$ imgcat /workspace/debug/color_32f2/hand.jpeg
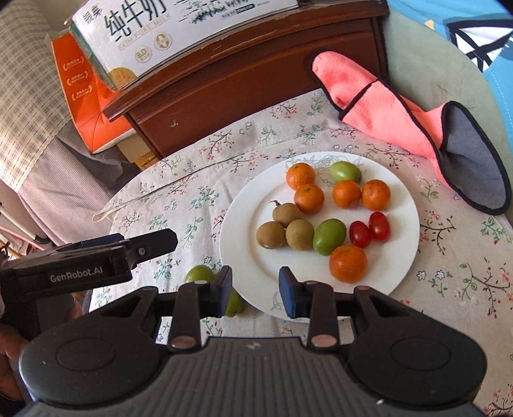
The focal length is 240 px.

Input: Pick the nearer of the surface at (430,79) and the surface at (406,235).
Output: The surface at (406,235)
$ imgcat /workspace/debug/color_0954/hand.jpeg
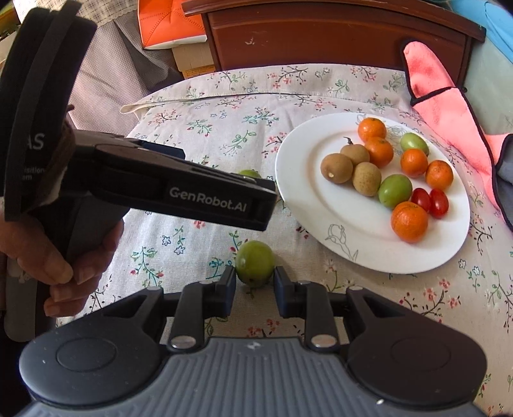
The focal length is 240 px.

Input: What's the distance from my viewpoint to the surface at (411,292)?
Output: 14.5 cm
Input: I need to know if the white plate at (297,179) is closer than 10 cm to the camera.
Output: No
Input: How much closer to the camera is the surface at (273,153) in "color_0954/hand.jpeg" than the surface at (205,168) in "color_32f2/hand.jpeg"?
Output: 13.8 cm
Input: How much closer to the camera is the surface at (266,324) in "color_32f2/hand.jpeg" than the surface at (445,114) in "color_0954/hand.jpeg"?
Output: 4.6 cm
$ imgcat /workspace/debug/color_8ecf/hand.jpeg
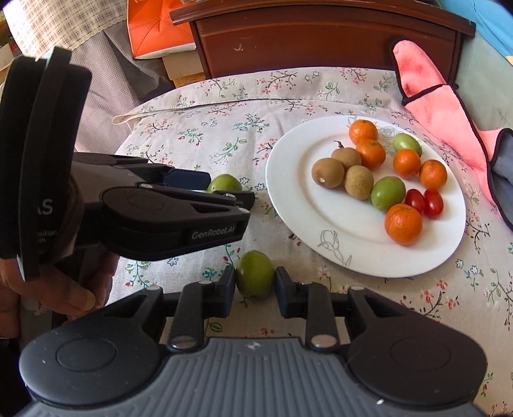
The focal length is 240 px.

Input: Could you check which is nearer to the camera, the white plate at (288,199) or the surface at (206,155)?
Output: The white plate at (288,199)
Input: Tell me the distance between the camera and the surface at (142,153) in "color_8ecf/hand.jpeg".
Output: 30.8 cm
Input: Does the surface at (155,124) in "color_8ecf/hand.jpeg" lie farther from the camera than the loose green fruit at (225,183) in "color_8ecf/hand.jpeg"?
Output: Yes
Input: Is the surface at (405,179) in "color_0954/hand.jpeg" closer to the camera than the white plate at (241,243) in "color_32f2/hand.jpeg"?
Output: Yes
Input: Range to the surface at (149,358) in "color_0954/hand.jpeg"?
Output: 4.7 cm
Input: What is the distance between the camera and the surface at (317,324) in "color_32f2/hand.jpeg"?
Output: 6.6 cm
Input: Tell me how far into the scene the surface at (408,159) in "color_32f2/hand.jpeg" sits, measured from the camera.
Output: 24.7 cm
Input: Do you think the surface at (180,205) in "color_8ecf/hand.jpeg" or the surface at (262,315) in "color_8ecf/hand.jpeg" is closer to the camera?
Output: The surface at (180,205) in "color_8ecf/hand.jpeg"
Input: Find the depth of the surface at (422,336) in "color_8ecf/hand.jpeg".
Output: 5.0 cm
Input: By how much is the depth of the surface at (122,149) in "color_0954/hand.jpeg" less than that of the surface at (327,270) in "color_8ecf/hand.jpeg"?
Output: 7.7 cm
